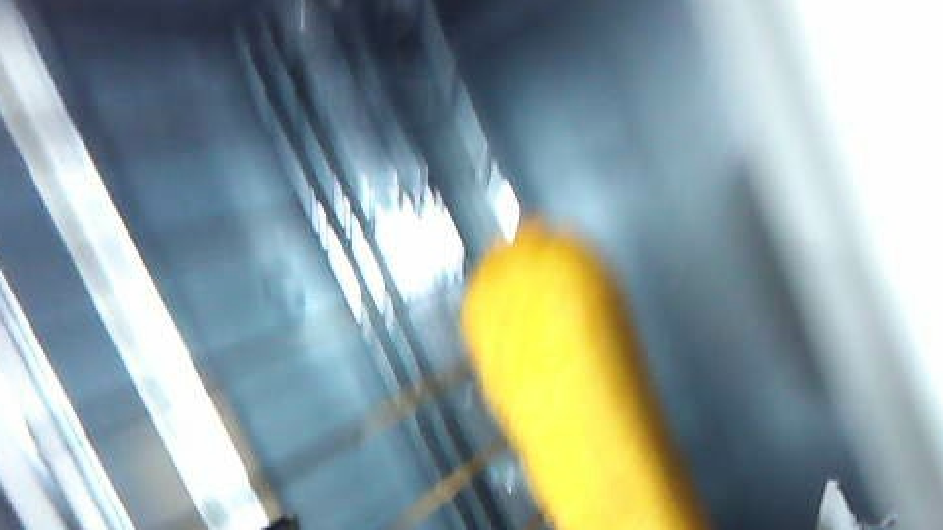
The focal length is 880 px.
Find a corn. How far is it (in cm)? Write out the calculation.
Position in the image: (594, 452)
Opposite edges: (530, 488), (666, 436)
Apparent span = √((666 - 530)² + (488 - 436)²) = 146 px
Real span ≈ 3.7 cm
Distance = focal length · real span / apparent span = 880 · 3.7 / 146 = 22.3 cm
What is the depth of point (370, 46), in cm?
30.0
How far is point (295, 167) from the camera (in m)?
0.28
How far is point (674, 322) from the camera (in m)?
0.34
